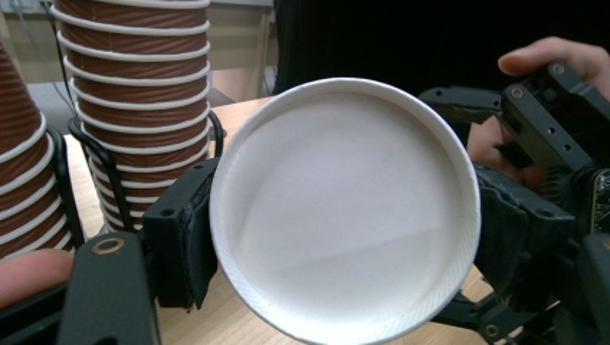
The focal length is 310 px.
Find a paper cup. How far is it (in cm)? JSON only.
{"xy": [346, 217], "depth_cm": 8.7}
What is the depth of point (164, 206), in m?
0.075
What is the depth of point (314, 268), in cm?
8.5
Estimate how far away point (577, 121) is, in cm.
15.7
